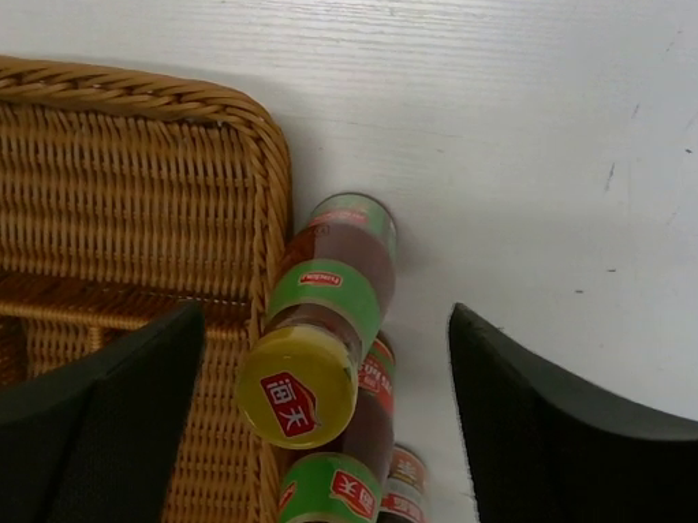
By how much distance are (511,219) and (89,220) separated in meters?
0.258

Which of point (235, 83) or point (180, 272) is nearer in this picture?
point (235, 83)

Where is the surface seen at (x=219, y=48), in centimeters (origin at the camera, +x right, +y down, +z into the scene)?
(-7.3, -12.0, 29.9)

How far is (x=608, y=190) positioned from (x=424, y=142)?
108 millimetres

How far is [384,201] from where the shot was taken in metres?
0.316

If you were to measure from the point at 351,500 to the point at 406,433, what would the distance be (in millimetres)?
162

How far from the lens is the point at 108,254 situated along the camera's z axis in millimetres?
334

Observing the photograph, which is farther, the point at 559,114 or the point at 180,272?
the point at 180,272

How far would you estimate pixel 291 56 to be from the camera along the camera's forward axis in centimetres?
29.7

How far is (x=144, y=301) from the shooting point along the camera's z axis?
1.046ft

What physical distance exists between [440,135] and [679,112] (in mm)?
129

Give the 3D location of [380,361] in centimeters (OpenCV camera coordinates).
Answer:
(1.8, 5.6, 30.4)

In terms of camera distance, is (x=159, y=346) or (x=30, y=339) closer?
(x=159, y=346)

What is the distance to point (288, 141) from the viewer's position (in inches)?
12.22

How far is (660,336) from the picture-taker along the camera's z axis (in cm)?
32.5

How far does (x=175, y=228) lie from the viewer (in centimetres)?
32.5

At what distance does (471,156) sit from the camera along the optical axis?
0.304 meters

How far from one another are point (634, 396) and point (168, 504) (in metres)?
0.327

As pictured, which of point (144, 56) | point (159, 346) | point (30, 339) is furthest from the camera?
point (30, 339)

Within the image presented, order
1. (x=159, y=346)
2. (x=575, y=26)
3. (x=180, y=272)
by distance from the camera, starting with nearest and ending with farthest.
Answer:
(x=159, y=346)
(x=575, y=26)
(x=180, y=272)

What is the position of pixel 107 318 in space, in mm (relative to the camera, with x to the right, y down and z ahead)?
(-131, 31, 288)

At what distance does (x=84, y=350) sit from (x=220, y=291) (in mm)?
108

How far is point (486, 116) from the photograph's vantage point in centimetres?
29.7
